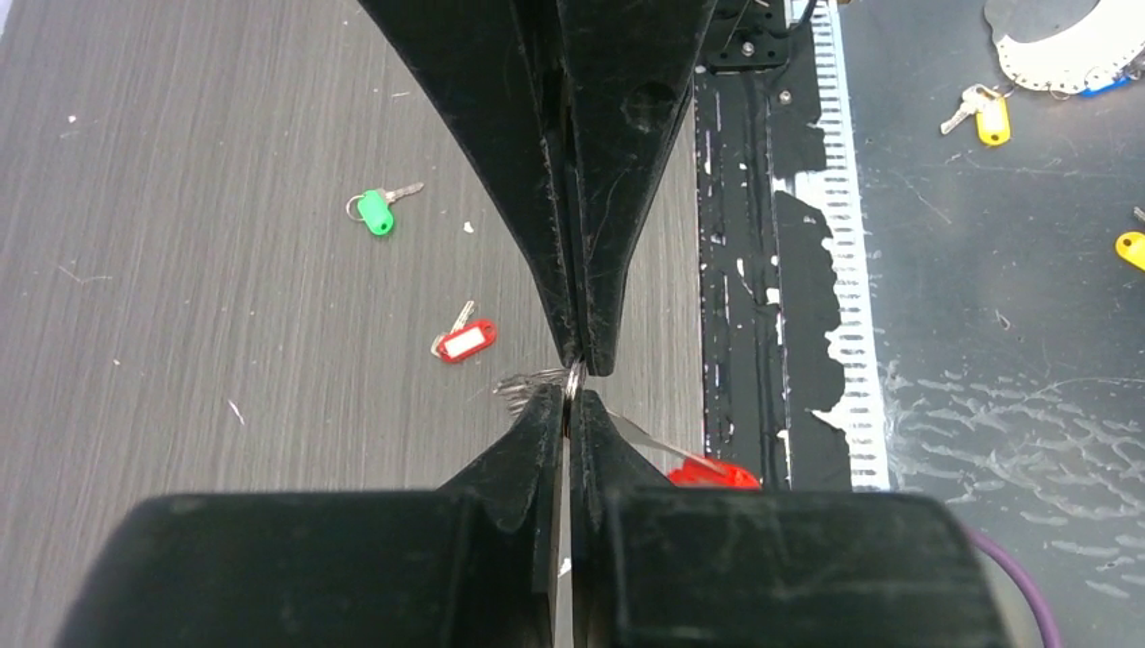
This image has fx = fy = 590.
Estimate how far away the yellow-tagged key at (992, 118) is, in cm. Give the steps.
Real span ≈ 3.7 cm
Edge pixels: (990, 101), (995, 145)
Apparent span = √((995 - 990)² + (145 - 101)²) = 44 px
Depth = focal length × real span / apparent span = 590 × 3.7 / 44 = 49.6 cm
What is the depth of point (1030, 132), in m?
0.465
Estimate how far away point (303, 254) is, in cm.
50.1
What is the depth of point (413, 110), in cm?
52.8
